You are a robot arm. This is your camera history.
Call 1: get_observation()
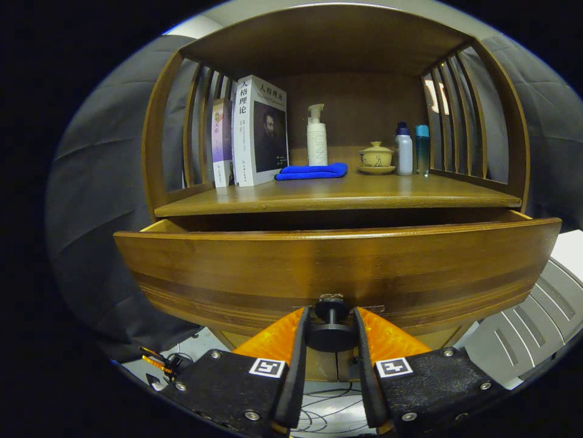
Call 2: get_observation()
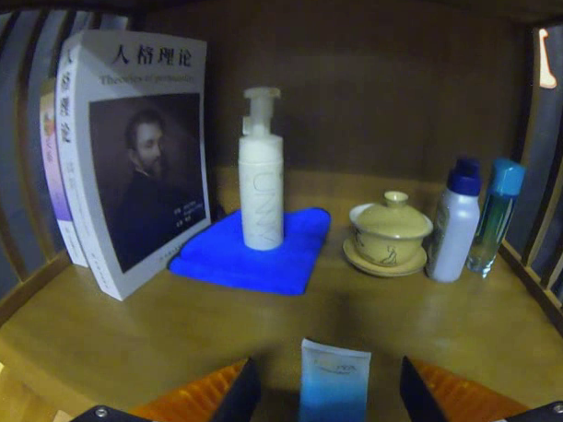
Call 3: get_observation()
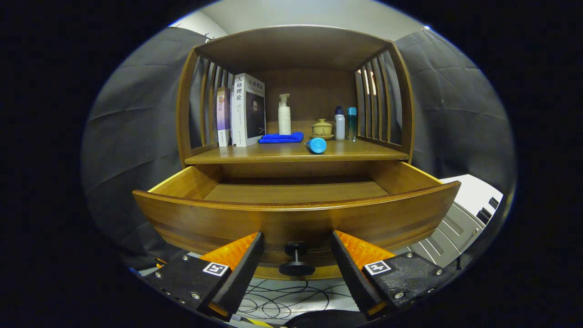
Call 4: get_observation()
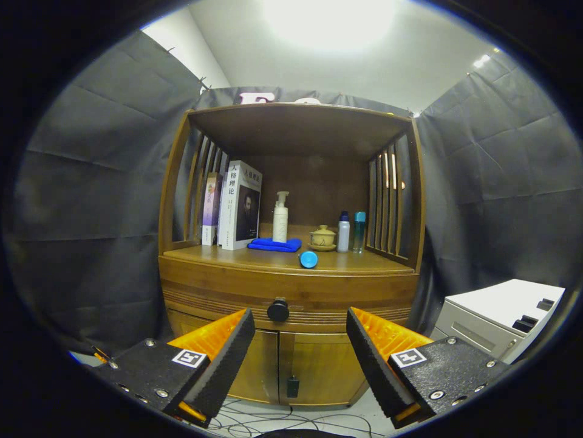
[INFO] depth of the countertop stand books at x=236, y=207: 51cm
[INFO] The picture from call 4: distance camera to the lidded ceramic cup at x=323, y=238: 57cm
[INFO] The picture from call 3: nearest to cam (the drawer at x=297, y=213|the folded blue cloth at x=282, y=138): the drawer
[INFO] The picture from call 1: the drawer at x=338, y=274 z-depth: 13cm
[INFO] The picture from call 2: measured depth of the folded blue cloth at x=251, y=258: 28cm
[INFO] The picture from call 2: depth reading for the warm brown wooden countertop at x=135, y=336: 20cm
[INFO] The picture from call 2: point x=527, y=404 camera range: 11cm
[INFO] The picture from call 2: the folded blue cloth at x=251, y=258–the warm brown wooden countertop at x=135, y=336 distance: 14cm
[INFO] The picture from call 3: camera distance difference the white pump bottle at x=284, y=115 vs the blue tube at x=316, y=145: 21cm
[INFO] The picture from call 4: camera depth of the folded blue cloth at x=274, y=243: 55cm
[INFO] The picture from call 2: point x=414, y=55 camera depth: 29cm
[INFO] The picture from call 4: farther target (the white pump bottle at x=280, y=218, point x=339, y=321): the white pump bottle at x=280, y=218
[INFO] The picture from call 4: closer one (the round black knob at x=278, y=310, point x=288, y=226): the round black knob at x=278, y=310
